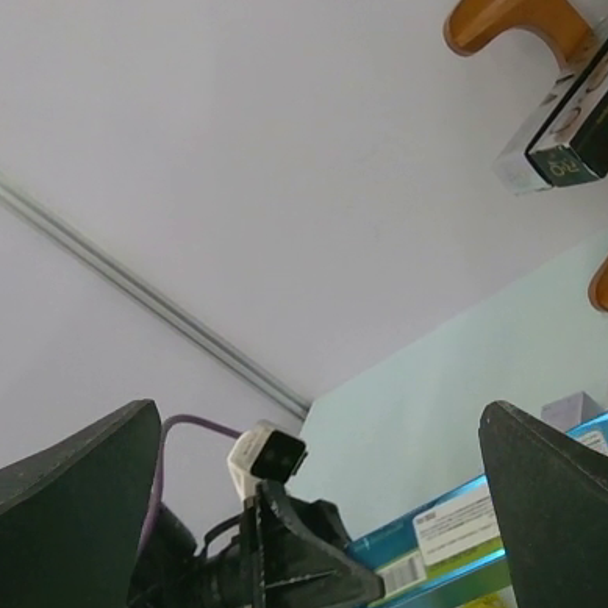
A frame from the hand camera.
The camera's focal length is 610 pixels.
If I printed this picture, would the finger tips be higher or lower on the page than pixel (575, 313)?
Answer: Lower.
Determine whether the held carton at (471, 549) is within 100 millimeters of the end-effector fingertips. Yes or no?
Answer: No.
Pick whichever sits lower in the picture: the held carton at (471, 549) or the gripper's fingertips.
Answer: The held carton at (471, 549).
